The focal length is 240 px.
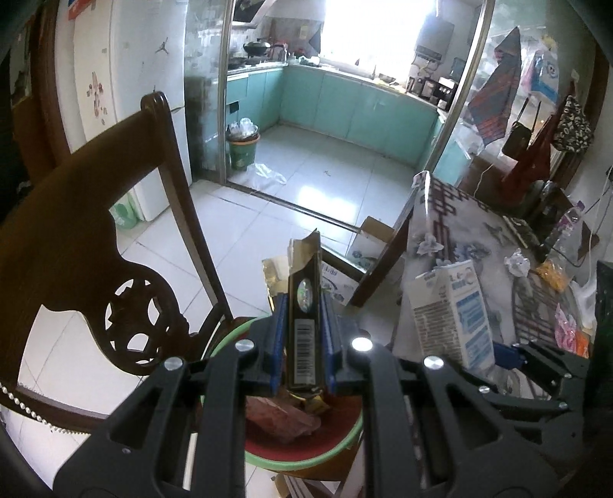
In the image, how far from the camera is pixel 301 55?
2.184 m

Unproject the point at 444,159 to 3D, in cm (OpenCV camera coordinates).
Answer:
(71.5, -41.5, 101.1)

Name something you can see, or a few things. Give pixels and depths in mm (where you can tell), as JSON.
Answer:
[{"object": "plastic bottle", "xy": [567, 226]}, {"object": "green-rimmed bin", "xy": [307, 459]}, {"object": "dark carved wooden chair", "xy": [115, 268], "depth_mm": 222}]

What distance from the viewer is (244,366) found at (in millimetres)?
69

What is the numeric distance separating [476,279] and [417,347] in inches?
6.80

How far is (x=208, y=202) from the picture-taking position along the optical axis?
4.881ft

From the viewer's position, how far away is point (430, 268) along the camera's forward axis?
37.0 centimetres

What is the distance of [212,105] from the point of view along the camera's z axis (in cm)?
123.5

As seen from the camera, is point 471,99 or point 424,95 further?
point 424,95

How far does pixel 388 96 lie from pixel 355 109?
0.390m

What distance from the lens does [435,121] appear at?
1944 mm

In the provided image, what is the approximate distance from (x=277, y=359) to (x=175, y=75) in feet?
4.822

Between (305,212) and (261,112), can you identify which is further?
(261,112)

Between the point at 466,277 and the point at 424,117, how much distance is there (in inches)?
99.16

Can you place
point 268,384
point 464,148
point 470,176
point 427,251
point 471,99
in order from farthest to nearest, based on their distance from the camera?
point 470,176
point 464,148
point 471,99
point 427,251
point 268,384

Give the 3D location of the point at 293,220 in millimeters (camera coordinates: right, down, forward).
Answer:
(-76, -125, 1493)

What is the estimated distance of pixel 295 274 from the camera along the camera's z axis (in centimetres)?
12.0

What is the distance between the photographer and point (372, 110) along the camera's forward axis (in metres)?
2.157
